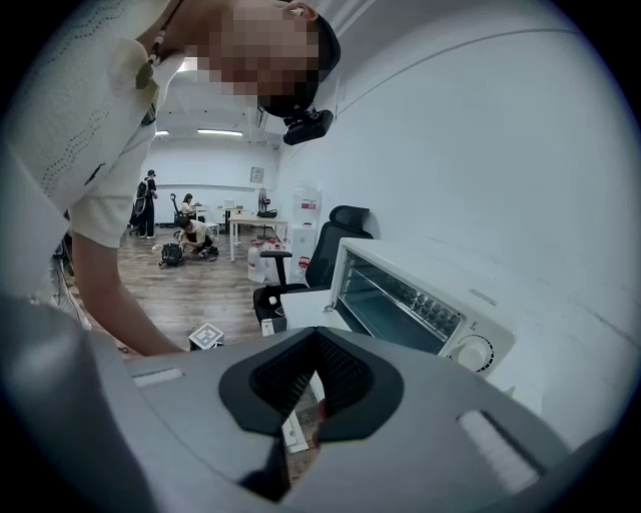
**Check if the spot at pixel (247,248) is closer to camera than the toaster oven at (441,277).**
No.

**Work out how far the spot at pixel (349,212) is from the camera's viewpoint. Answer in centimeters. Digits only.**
106.5

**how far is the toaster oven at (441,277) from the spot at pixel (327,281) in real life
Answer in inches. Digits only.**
34.6

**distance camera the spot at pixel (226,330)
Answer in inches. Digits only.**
45.9

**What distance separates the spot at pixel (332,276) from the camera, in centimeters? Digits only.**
105.6

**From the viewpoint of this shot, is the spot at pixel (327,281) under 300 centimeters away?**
Yes.

